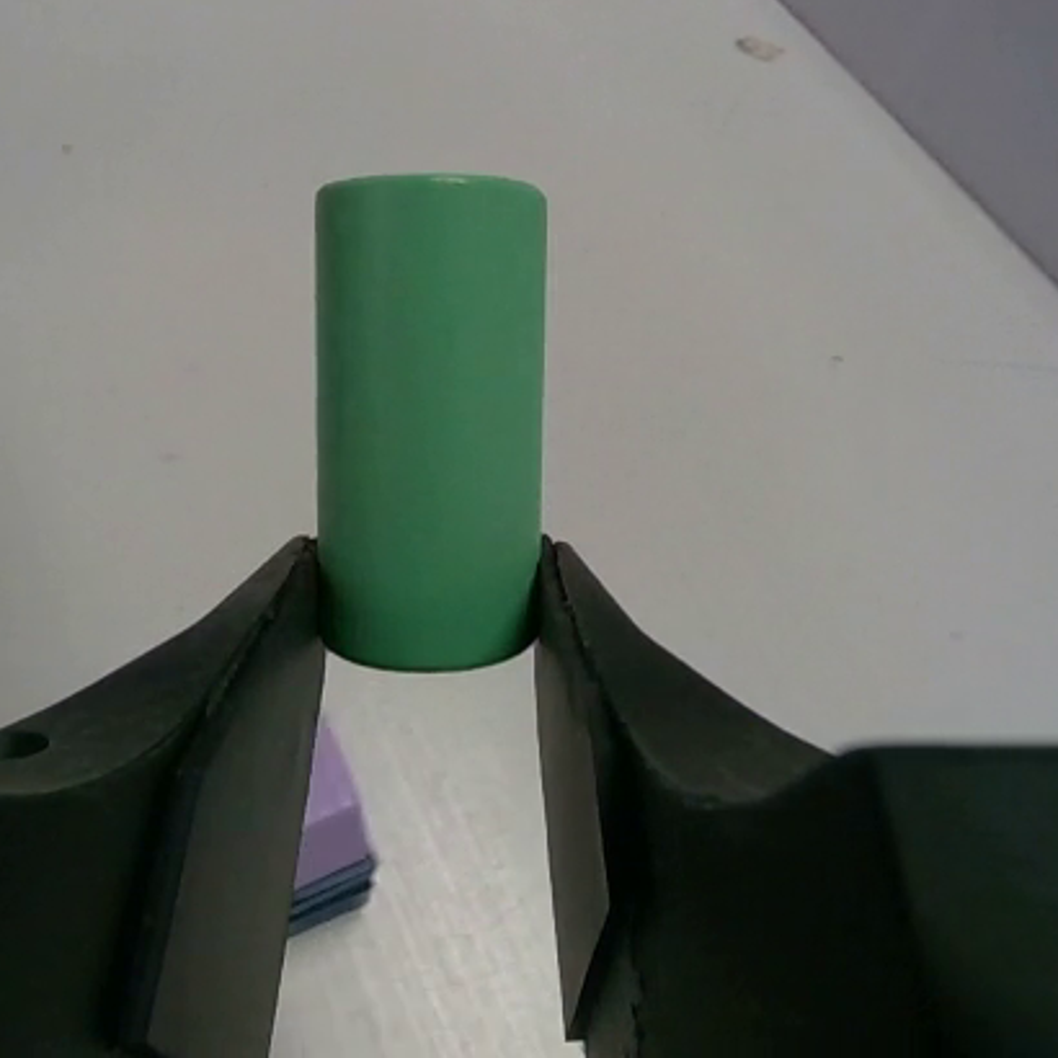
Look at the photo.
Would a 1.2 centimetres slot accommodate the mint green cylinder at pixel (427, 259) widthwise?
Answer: No.
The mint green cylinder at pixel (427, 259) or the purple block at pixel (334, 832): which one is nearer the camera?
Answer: The mint green cylinder.
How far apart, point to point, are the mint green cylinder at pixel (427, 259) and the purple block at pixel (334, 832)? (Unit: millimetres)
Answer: Approximately 223 millimetres.
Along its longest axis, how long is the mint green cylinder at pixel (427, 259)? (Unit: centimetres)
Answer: Approximately 5.9 centimetres.
